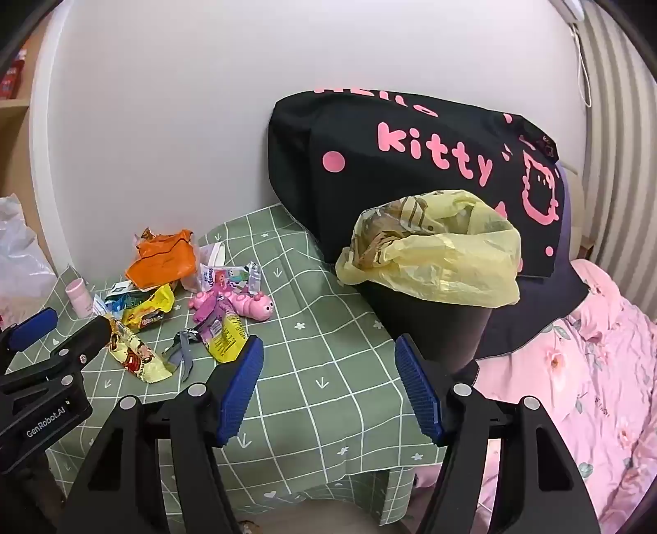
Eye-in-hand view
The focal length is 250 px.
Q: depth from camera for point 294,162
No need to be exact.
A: 424 mm.
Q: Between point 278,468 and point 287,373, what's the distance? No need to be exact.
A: 110 mm.
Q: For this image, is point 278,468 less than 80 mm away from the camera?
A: No.
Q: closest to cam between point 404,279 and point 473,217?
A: Point 404,279.
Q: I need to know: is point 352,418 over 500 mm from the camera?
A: No.
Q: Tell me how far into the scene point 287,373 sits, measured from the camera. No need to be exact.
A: 266 mm.
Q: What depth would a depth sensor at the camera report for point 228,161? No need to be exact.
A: 434 mm.
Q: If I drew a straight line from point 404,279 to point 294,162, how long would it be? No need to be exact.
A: 307 mm.
